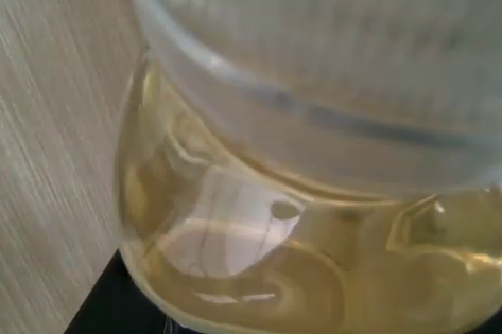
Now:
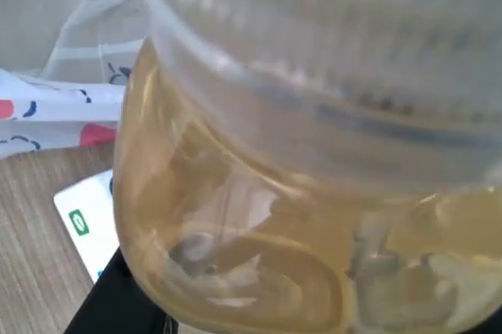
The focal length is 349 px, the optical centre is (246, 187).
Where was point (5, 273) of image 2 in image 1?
out of view
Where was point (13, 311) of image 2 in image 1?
out of view
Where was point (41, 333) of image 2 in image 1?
out of view
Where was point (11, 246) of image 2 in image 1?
out of view
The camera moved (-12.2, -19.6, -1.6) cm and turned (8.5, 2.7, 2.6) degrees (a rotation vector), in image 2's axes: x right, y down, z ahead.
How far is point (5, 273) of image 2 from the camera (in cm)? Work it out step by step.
Same point in image 1: out of view, so can't triangulate
Depth by eye ≈ 22.0 cm
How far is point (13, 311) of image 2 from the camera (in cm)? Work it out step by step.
Same point in image 1: out of view, so can't triangulate
Depth by eye ≈ 21.8 cm
